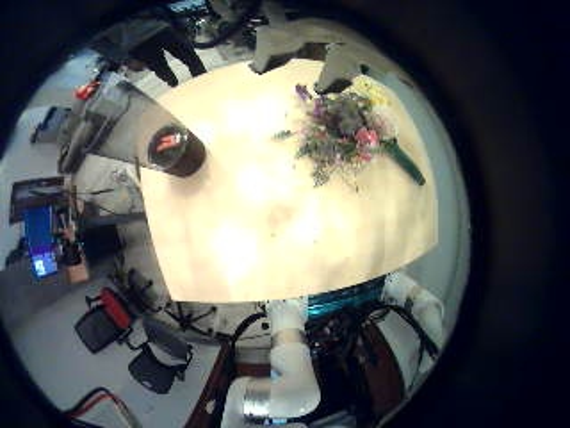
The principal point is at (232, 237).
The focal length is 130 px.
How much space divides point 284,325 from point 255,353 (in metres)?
1.51

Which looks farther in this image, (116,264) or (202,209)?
(116,264)

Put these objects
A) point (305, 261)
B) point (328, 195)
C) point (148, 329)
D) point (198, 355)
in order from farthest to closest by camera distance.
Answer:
point (198, 355)
point (148, 329)
point (305, 261)
point (328, 195)

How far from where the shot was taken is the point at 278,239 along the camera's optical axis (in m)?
0.31

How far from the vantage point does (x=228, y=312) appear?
131.0cm

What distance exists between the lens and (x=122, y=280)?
1.61 metres

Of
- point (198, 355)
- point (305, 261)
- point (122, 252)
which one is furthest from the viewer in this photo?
point (122, 252)

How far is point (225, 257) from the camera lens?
352mm

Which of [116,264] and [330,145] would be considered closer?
[330,145]

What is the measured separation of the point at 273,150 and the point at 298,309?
1.430ft

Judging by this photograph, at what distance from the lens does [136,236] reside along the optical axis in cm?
135.8

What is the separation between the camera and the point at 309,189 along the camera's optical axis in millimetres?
272

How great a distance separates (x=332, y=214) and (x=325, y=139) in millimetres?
169

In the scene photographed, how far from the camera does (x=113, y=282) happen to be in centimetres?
154.9

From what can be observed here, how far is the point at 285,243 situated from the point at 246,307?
1.16 meters

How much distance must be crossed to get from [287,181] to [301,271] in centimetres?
22.7

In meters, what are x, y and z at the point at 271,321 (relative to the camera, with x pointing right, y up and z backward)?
(0.113, -0.243, -0.334)

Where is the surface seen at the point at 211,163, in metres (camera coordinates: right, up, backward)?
(-0.054, 0.189, -0.311)

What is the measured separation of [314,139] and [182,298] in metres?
0.58

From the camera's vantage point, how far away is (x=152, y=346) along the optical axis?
935 mm

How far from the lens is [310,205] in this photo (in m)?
0.28

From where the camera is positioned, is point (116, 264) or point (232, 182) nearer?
point (232, 182)

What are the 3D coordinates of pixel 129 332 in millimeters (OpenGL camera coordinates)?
(-1268, -1173, -1129)
